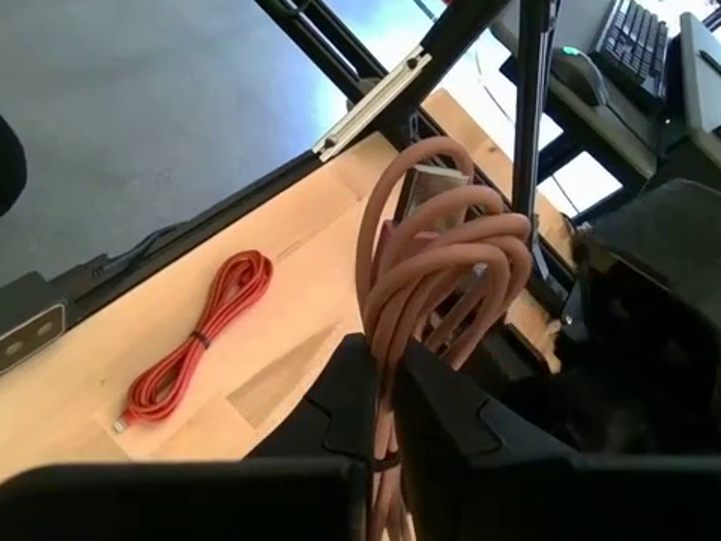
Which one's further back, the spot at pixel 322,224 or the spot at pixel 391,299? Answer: spot at pixel 322,224
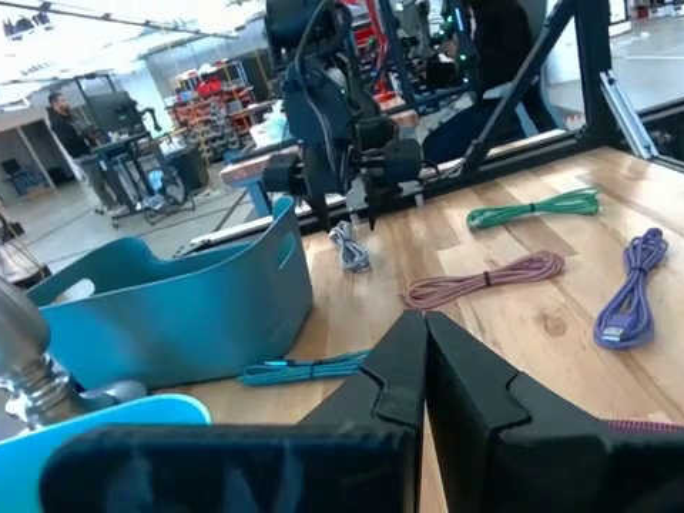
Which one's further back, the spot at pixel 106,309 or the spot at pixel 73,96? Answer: spot at pixel 73,96
